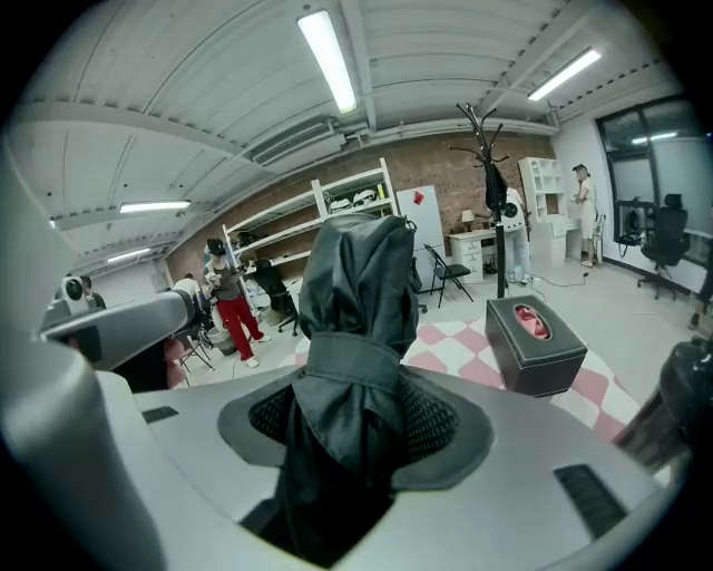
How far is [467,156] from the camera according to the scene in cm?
216.1

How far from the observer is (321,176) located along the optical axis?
2.714 metres

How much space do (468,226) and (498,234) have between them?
215.7 centimetres

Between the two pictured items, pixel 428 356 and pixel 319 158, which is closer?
pixel 428 356

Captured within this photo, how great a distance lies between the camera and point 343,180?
2145 mm

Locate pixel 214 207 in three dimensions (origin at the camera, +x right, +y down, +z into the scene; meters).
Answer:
(-3.398, -1.812, 3.140)

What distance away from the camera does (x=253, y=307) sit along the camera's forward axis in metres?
3.304

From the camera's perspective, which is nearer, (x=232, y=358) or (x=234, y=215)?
(x=232, y=358)

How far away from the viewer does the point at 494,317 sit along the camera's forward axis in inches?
10.99

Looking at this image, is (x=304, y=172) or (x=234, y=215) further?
(x=234, y=215)

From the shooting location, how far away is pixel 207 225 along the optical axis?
3.438 meters

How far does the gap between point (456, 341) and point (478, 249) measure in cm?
250.0

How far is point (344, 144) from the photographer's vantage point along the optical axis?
232.5 cm

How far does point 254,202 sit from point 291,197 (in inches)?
36.14

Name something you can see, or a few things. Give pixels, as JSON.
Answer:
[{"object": "umbrella", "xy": [354, 300]}, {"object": "tissue box", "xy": [536, 344]}]

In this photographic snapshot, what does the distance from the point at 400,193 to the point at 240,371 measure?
3.090 meters

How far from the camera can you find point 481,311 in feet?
5.417

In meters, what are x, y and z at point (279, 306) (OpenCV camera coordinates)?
(-1.112, 0.328, 2.301)
